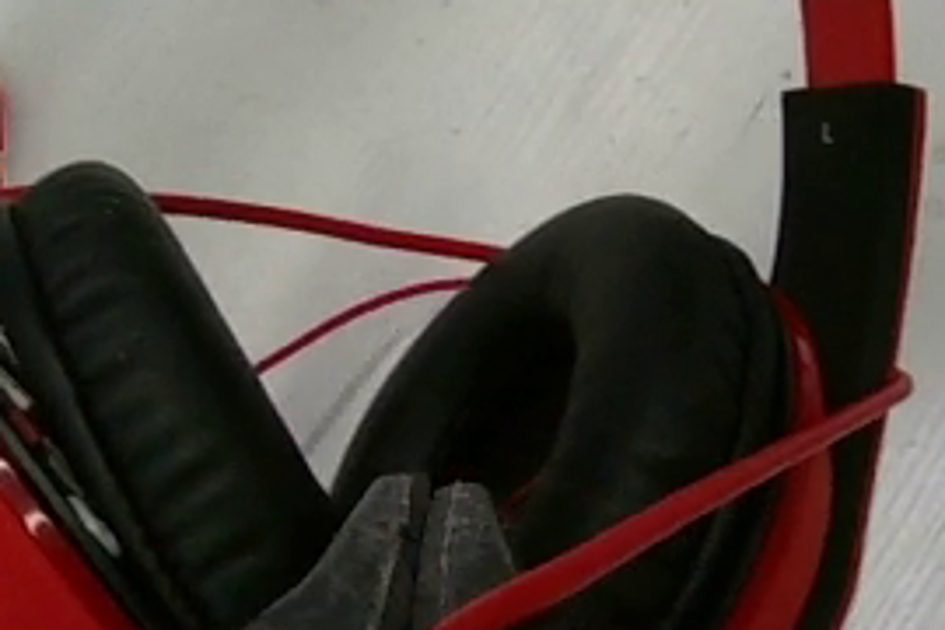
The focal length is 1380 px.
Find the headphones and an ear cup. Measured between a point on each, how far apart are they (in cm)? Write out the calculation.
Headphones: pixel (78, 495), depth ~ 17.7 cm
Ear cup: pixel (155, 414), depth ~ 17.4 cm
Difference in the image plane ~ 1.5 cm
Depth difference = 17.7 - 17.4 = 0.3 cm
Total distance = sqrt(difference in the image plane**2 + depth difference**2) = sqrt(1.5**2 + 0.3**2) = 1.5 cm
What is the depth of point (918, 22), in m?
0.39
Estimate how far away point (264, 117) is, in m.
0.40
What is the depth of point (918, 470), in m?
0.37
